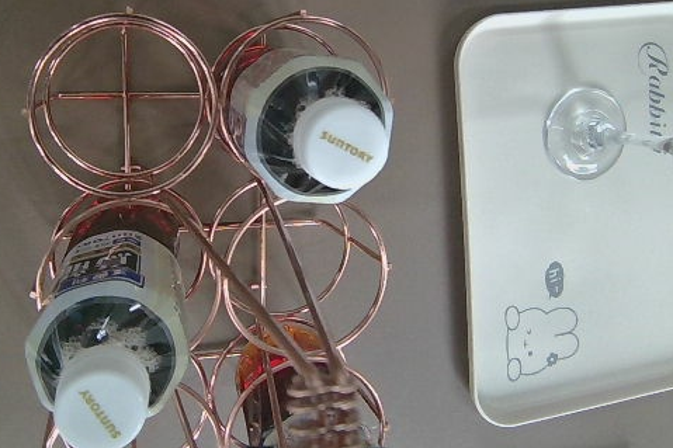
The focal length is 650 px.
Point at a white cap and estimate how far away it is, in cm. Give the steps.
Position in the image: (100, 406)
Edges: (55, 399), (148, 399)
Size in the image = 148 - 55 = 93 px
Real size ~ 3.0 cm
Distance = focal length * real size / size in the image = 650 * 3.0 / 93 = 21.0 cm
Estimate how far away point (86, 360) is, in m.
0.218
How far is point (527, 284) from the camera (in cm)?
49.7
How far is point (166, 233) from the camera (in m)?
0.371
